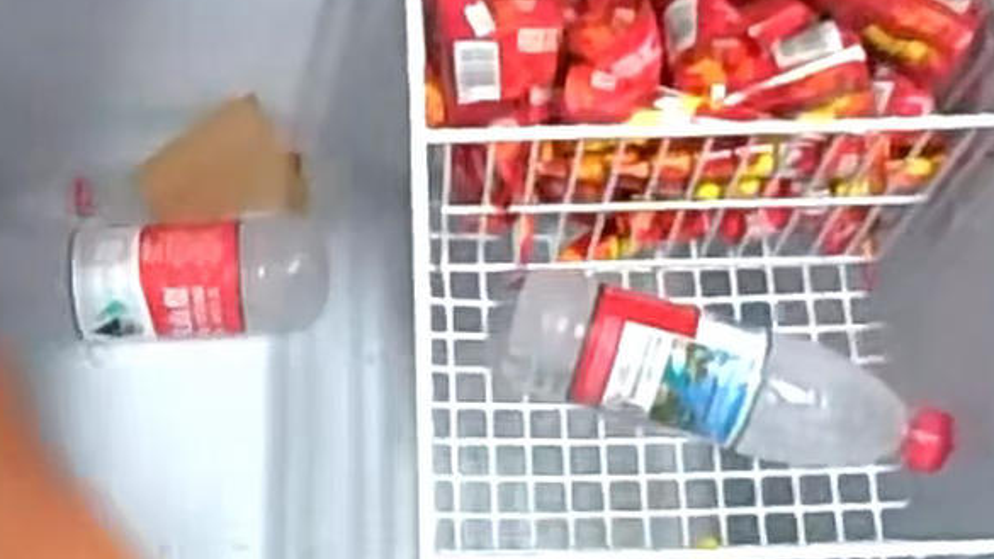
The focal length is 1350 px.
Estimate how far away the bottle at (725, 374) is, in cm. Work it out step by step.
Endpoints: (497, 324), (956, 444)
Real size ≈ 24.2 cm
Size in pixels = √((956 − 497)² + (444 − 324)²) = 474 px
Depth = focal length × real size ÷ size in pixels = 1350 × 24.2 ÷ 474 = 68.9 cm
